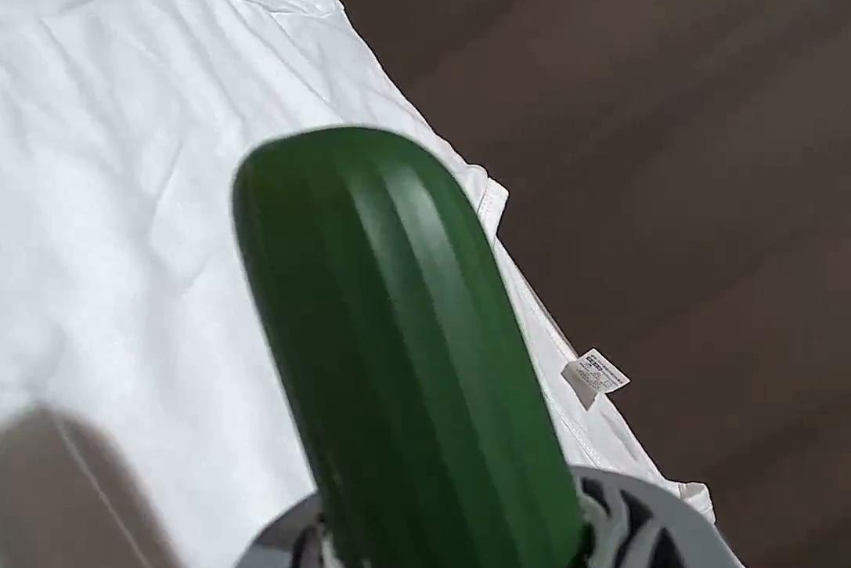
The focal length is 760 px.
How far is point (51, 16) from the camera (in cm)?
17.4
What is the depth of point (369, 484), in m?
0.088
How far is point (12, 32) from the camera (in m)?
0.158
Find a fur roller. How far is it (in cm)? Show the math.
Position in the image: (412, 399)
Opposite edges: (322, 510), (554, 432)
Apparent size = sqrt((554 - 322)**2 + (510 - 432)**2) = 245 px
Real size ~ 3.0 cm
Distance from the camera = focal length * real size / apparent size = 760 * 3.0 / 245 = 9.3 cm
